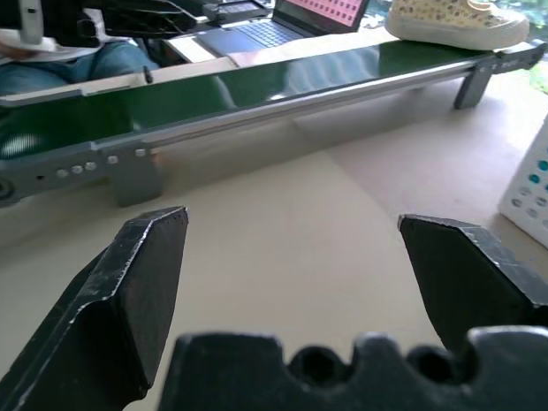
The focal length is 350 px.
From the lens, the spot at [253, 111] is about 34.0 cm away.
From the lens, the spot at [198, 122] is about 31.9 cm away.
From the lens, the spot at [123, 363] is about 6.3 cm away.
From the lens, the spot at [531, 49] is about 47.1 cm away.
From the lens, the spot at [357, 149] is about 40.9 cm away.
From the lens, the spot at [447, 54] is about 46.2 cm away.
